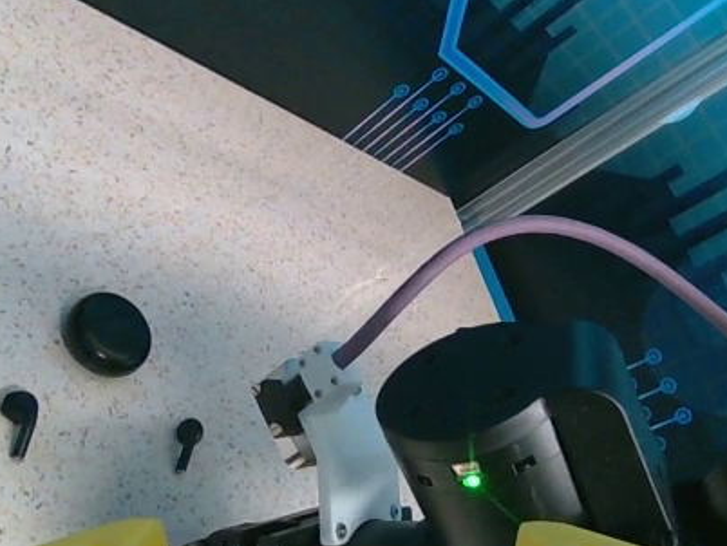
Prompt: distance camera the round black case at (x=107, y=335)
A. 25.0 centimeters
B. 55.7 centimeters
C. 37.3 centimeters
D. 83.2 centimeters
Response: C

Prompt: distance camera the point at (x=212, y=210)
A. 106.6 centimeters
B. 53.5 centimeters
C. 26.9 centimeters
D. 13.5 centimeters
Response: B

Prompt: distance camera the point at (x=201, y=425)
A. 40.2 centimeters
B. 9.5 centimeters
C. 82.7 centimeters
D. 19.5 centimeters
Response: A

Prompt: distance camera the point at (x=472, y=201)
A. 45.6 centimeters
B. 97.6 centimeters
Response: B

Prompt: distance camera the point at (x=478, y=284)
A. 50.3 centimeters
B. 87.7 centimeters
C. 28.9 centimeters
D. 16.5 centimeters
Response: B

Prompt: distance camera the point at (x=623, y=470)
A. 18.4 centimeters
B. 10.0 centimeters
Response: A

